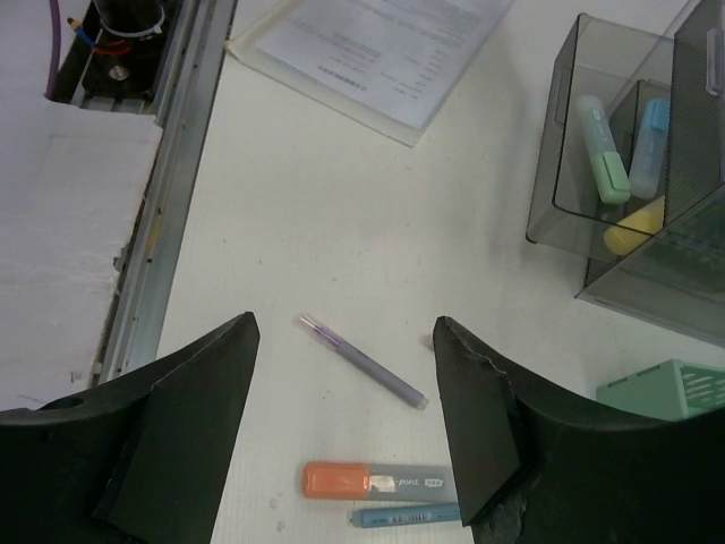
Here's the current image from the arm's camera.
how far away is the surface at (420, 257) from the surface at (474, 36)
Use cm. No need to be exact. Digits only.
33
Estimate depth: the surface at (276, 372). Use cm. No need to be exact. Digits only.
34
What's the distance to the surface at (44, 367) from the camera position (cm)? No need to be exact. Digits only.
33
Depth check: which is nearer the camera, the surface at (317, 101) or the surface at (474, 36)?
surface at (317, 101)
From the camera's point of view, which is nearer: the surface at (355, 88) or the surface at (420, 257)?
surface at (420, 257)
